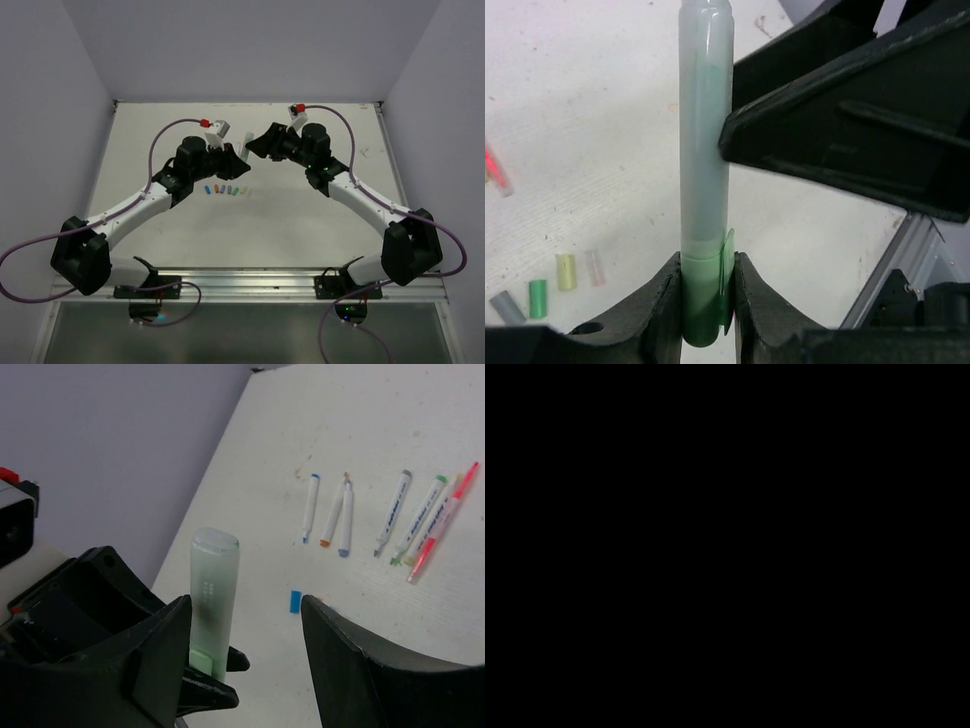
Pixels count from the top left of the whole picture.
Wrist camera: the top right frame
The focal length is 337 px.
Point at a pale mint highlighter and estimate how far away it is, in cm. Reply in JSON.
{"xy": [704, 120], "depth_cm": 9.5}
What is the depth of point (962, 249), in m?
0.697
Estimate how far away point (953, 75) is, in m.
0.092
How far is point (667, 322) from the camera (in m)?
0.086
